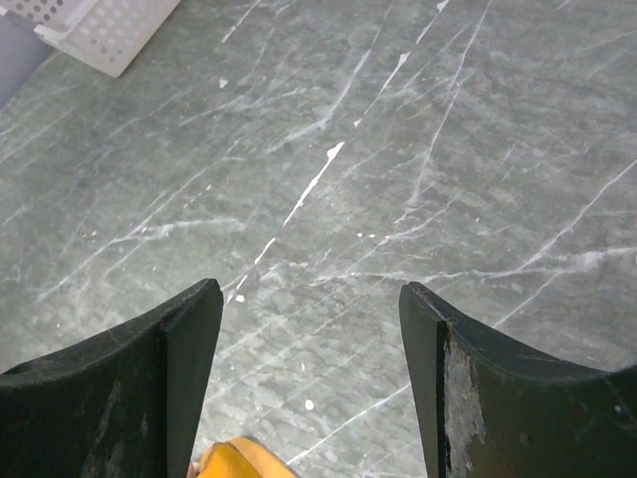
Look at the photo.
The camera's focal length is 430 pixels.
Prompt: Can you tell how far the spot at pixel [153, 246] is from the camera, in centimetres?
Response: The spot at pixel [153, 246] lies at roughly 44.5 cm from the camera.

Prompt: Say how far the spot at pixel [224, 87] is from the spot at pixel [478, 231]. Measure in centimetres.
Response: A string stretched from the spot at pixel [224, 87] to the spot at pixel [478, 231] would measure 32.6 cm.

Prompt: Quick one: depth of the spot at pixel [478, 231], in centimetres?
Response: Along the camera's viewing axis, the spot at pixel [478, 231] is 34.5 cm out.

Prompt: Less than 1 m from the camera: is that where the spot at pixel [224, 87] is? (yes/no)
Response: Yes

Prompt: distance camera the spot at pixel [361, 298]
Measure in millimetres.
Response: The spot at pixel [361, 298] appears at a camera distance of 356 mm.

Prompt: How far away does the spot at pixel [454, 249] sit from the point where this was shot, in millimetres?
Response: The distance between the lens and the spot at pixel [454, 249] is 346 mm.

